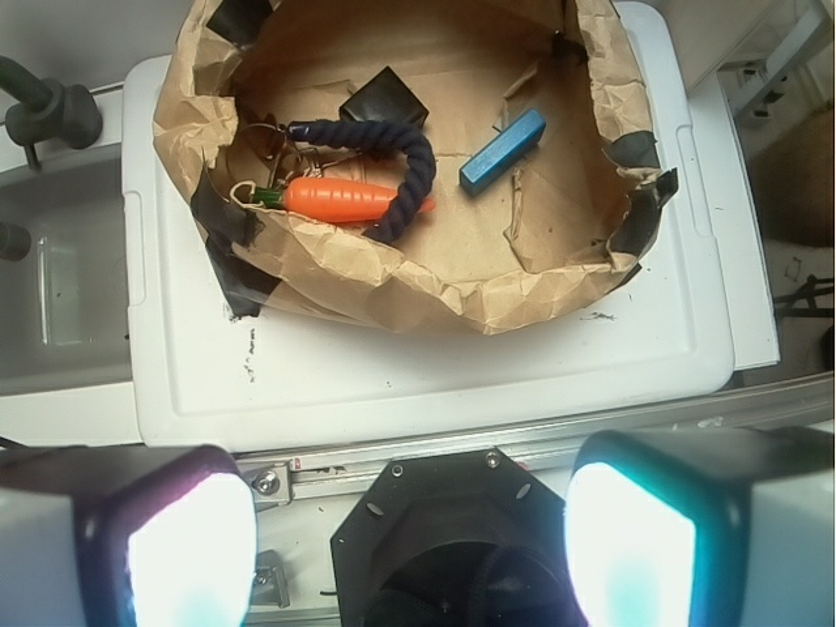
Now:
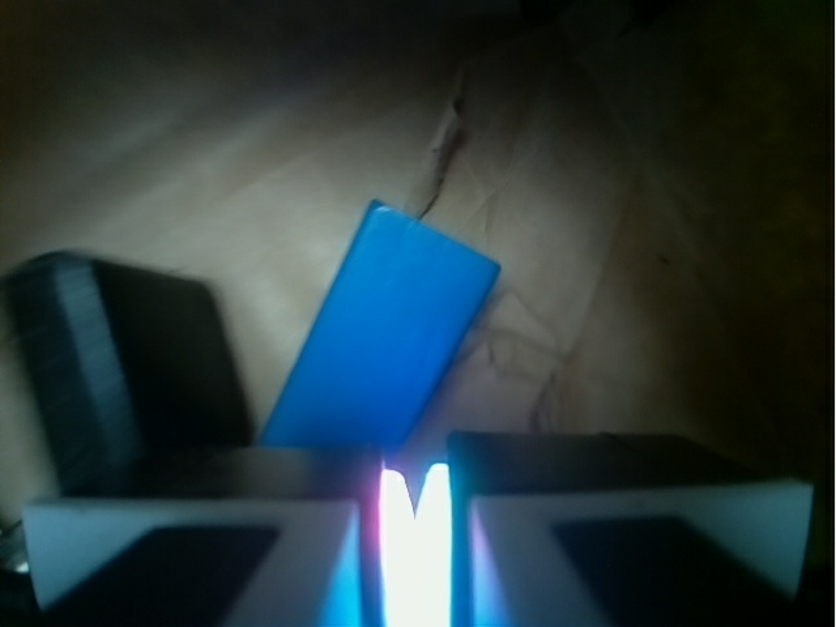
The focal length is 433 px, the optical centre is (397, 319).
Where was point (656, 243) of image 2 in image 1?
[570, 137]
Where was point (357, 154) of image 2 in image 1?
[484, 75]
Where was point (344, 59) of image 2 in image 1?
[492, 45]
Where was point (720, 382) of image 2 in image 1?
[577, 190]
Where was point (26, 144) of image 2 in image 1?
[381, 23]
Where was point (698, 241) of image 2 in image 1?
[584, 141]
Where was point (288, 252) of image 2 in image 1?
[449, 96]
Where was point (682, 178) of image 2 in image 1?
[586, 120]
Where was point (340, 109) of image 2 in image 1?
[485, 59]
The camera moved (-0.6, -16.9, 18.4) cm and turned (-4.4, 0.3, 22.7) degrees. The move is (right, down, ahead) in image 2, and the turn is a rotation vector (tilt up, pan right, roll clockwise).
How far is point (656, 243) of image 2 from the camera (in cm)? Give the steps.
Same point in image 1: (570, 137)
Lens distortion: small
Without the rotation = (570, 137) rotated by (4.4, -0.3, -22.7) degrees = (481, 42)
Parallax in y = 42 − 243 = -201 px
Pixels from centre = 42 − 319 = -277 px
Depth = (focal length × move down − pixels from centre × move ahead) ÷ parallax = (433 × (-16.9) − (-277) × 18.4) ÷ (-201) = (-7317.7 − (-5096.8)) ÷ (-201) = -2220.9 ÷ (-201) = 11.0 cm
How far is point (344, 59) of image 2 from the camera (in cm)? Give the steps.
Same point in image 1: (492, 45)
Lens distortion: too large to triangulate
Estimated depth ≈ 10.3 cm
